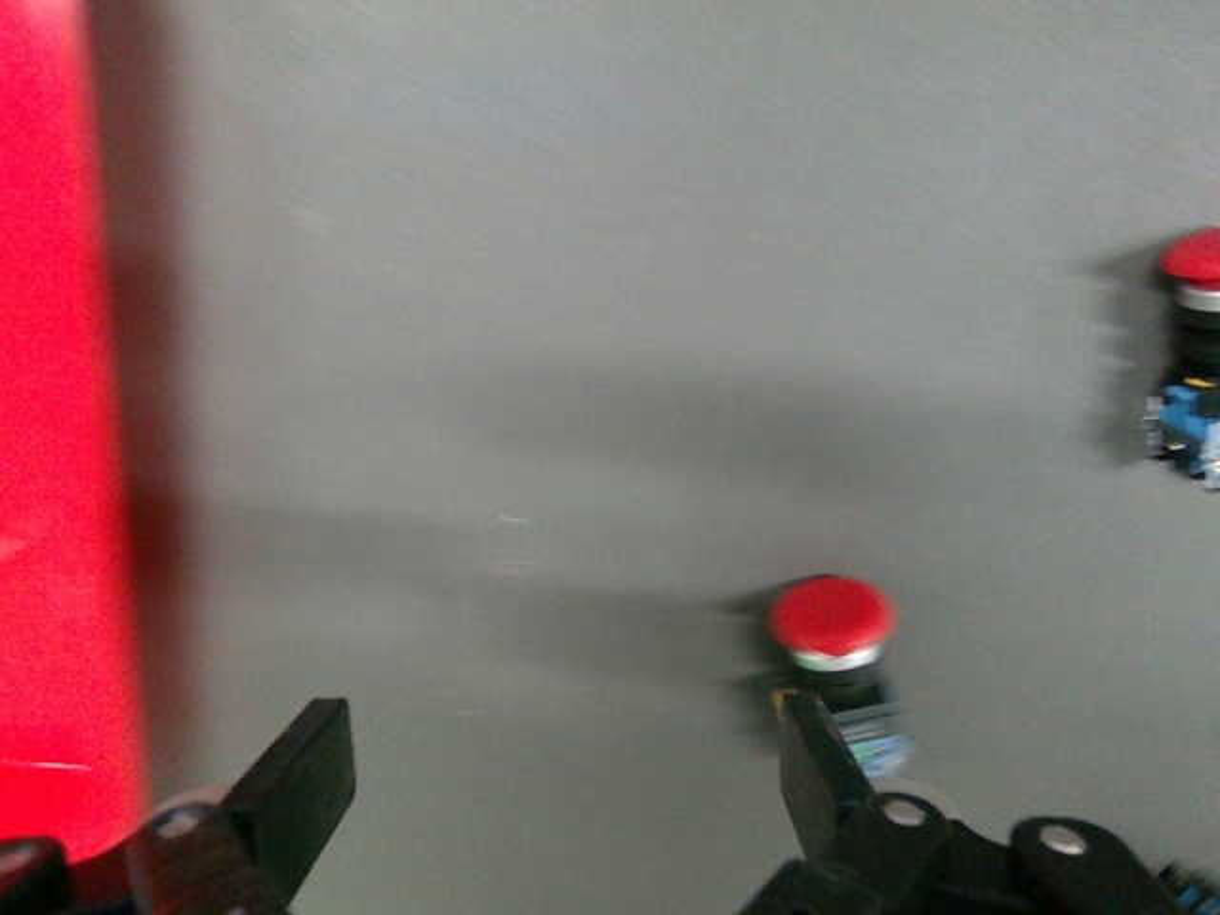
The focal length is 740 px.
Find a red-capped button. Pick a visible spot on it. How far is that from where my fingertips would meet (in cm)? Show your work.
Where the fingertips would meet: pixel (569, 745), depth ≈ 16.4 cm
Red-capped button: pixel (832, 614), depth ≈ 26.4 cm
Forward = object depth - fingertip depth = 26.4 - 16.4 = 10.0 cm
Right of the fingertips ≈ 8.8 cm
Down from the fingertips ≈ -0.9 cm
Straight-line distance = sqrt(forward^2 + right^2 + down^2) = sqrt(10.0^2 + 8.8^2 + (-0.9)^2) = 13.4 cm
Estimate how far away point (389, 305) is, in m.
0.23
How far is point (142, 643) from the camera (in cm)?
27.4
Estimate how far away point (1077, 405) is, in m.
0.26
